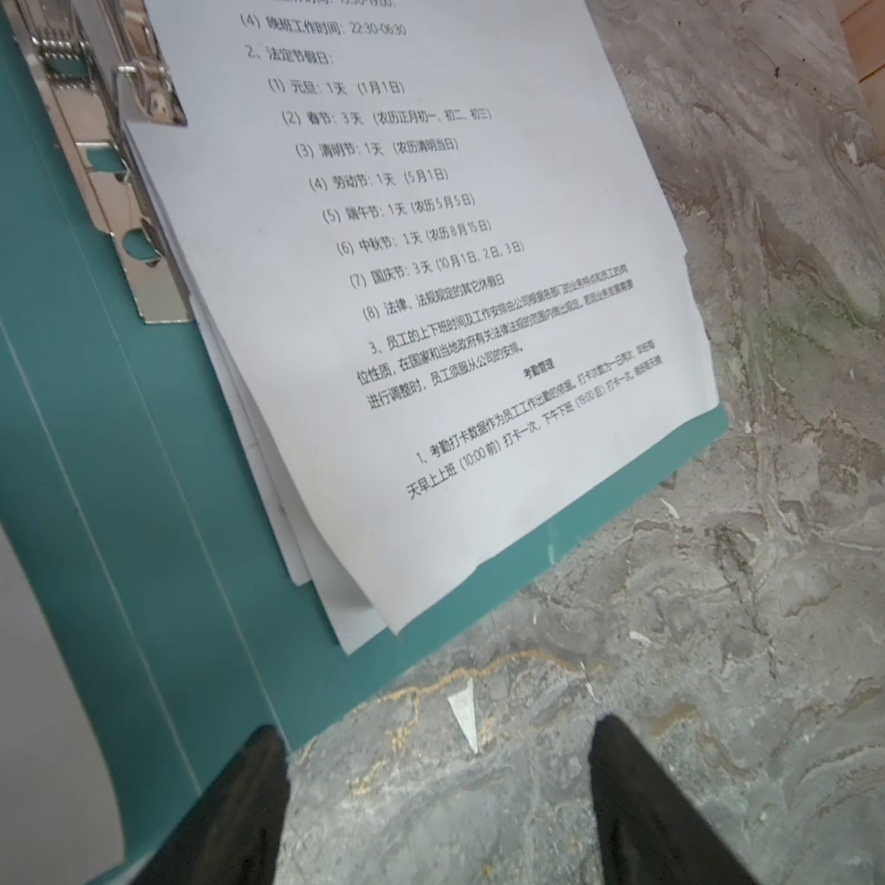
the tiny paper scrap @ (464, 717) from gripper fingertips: 70 mm
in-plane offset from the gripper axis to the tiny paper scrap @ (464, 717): 10 mm to the right, 52 mm down
